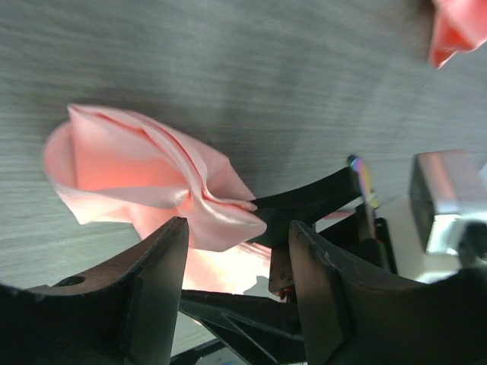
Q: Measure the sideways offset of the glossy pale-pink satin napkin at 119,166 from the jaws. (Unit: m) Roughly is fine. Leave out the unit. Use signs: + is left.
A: 0.07
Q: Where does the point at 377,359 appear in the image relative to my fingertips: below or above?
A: below
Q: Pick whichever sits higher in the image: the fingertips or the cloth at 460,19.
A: the cloth at 460,19
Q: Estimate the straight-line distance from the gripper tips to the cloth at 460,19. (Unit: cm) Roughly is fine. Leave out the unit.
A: 21
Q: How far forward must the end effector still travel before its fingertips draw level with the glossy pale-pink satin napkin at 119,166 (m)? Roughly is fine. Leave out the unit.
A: 0.04
